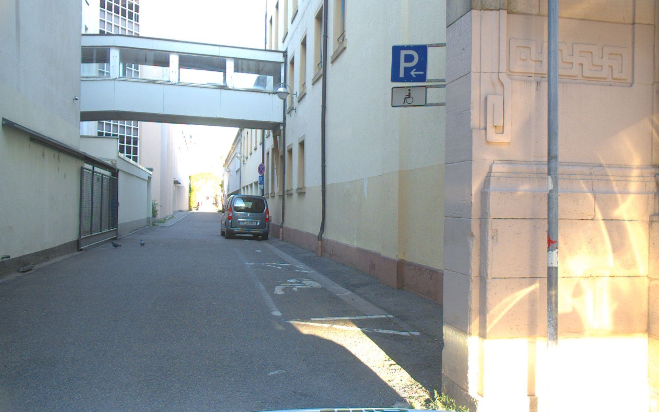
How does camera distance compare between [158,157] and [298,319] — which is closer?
[298,319]

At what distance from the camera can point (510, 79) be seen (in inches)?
137

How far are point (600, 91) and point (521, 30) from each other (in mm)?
661

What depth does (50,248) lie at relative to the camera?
1103 cm

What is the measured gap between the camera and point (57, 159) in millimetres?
11562

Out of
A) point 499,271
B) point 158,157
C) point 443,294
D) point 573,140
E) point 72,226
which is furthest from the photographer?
point 158,157

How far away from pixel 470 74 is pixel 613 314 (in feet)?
5.62

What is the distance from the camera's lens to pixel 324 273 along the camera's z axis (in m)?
11.0

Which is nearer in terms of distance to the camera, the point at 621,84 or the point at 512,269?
the point at 512,269

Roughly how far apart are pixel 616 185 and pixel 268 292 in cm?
555

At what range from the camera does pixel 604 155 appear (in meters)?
3.62

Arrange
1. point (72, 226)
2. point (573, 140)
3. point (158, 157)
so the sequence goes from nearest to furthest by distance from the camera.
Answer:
point (573, 140) → point (72, 226) → point (158, 157)

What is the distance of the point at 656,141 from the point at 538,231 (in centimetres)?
112

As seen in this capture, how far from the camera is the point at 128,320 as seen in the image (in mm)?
5956

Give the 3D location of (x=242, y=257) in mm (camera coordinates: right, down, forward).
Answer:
(-2318, 1309, 13897)

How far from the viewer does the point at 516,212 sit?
339 cm

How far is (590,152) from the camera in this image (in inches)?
142

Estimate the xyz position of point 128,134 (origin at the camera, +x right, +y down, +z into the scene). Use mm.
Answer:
(-13605, -4294, 36444)

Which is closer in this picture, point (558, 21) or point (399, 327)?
point (558, 21)

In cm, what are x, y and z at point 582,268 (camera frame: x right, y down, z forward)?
(155, 39, 347)

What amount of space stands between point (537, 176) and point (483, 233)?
477mm

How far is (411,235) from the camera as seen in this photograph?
825 centimetres

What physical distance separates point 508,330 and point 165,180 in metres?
40.6
